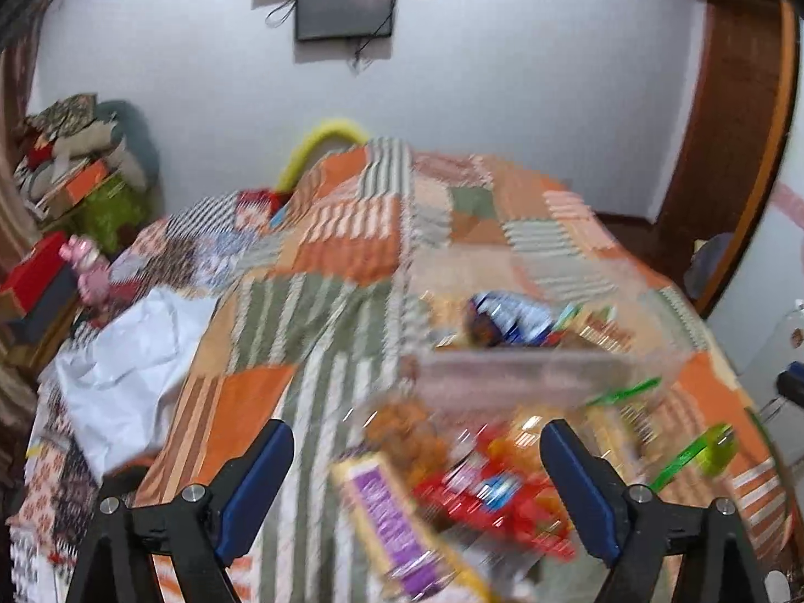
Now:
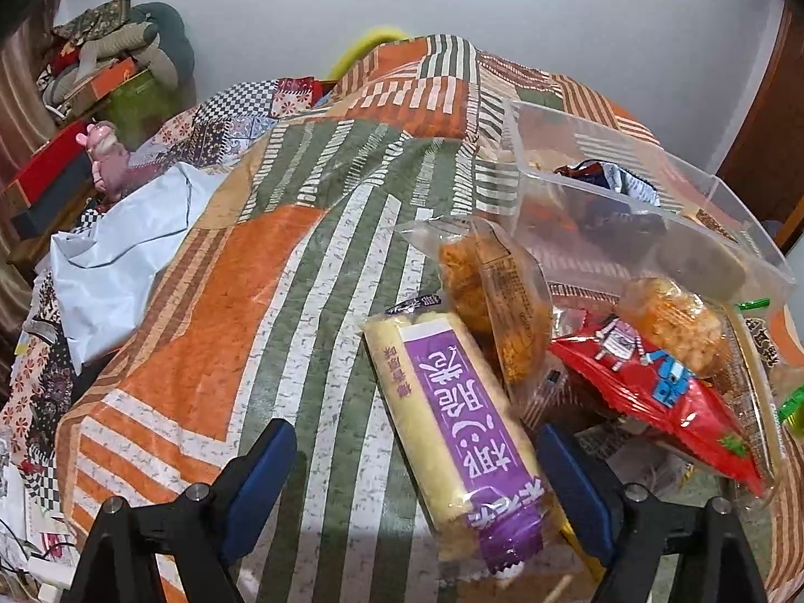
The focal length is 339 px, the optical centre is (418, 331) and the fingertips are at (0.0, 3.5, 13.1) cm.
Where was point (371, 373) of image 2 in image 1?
[334, 495]
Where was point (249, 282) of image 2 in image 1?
[244, 429]
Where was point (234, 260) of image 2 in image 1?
[229, 410]
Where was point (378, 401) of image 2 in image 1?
[342, 510]
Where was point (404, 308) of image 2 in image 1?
[351, 452]
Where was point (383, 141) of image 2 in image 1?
[328, 298]
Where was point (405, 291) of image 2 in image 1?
[353, 433]
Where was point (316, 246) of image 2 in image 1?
[289, 406]
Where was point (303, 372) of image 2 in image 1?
[294, 495]
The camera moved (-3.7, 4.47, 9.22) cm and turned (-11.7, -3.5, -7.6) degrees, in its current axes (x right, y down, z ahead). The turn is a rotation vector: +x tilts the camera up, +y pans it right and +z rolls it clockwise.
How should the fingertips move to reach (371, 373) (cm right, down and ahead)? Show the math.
In image 1: (334, 495)
Lens distortion: too large to triangulate
Estimated depth ≈ 15.1 cm
Right of the camera = (x − centre x) × depth / focal length = (371 − 418) × 15.1 / 339 = -2.1 cm
Down from the camera = (y − centre y) × depth / focal length = (373 − 331) × 15.1 / 339 = 1.9 cm
From the fingertips = (right, down, depth) − fingertips = (-2.1, 1.9, 15.1) − (0.0, 3.5, 13.1) = (-2.1, -1.6, 2.0) cm
Would the fingertips close on that exact spot? no
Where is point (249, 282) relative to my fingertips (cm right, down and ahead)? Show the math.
In image 1: (244, 429)
Lens distortion: too large to triangulate
Estimated depth ≈ 21.1 cm
Right of the camera ≈ -11.7 cm
Down from the camera ≈ -3.4 cm
From the fingertips = (right, down, depth) − fingertips = (-11.7, -3.4, 21.1) − (0.0, 3.5, 13.1) = (-11.7, -6.9, 8.0) cm
Would the fingertips close on that exact spot? no
